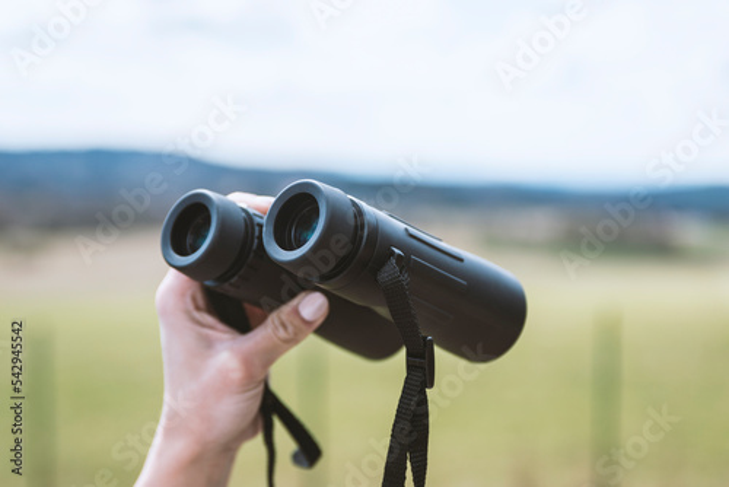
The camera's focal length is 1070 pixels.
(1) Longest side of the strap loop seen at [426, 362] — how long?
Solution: Roughly 2.1 cm
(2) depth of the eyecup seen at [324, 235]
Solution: Roughly 41.8 cm
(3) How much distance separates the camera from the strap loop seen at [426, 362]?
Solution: Roughly 42.7 cm
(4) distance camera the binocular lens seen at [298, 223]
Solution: Roughly 44.8 cm
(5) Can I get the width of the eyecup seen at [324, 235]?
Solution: Roughly 3.8 cm
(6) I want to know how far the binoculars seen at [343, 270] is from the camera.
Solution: Roughly 43.8 cm
